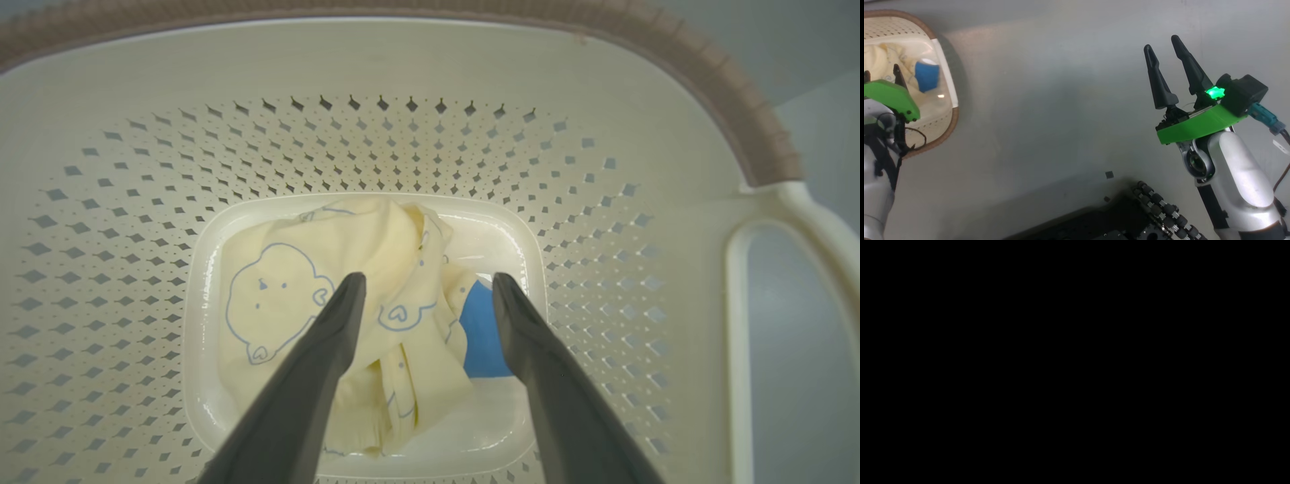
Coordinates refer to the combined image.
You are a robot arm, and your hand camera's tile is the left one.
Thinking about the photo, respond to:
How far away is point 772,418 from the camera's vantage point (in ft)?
0.814

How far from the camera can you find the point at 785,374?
25.4cm

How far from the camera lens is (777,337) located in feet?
0.845

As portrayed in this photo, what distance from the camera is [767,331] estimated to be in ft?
0.845

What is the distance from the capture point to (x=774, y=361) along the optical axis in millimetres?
255
